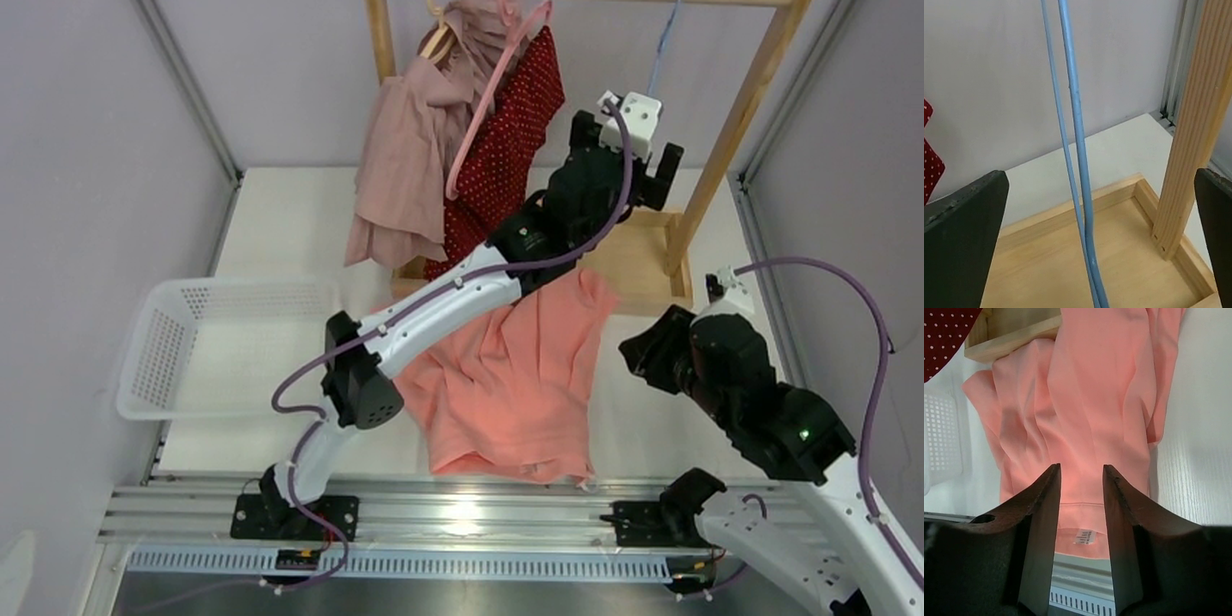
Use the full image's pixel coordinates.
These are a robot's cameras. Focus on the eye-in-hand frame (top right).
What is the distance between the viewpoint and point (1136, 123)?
747 millimetres

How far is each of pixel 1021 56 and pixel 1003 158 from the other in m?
0.213

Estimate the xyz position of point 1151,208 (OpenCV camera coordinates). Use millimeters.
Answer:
(121, 90, 550)

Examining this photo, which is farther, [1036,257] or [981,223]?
[1036,257]

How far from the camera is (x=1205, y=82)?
28.7 centimetres

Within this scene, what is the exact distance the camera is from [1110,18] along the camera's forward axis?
0.546 metres

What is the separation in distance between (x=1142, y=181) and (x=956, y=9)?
38.0cm

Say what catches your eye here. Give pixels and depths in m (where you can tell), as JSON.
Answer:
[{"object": "post", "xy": [1213, 85], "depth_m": 0.277}, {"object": "wires", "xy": [1085, 187]}, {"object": "tray", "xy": [1025, 265], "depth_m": 0.530}]

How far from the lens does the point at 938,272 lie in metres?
0.092

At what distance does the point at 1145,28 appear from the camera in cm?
60.0

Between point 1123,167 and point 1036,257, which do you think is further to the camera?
point 1123,167

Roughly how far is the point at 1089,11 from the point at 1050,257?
1.290ft

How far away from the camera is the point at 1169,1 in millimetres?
582

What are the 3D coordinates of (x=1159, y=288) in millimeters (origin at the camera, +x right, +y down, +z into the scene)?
(121, 199, 495)

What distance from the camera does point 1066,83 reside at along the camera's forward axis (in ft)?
1.951

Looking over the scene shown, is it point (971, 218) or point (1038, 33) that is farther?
point (1038, 33)

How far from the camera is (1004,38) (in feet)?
1.575

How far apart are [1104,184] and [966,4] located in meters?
0.378
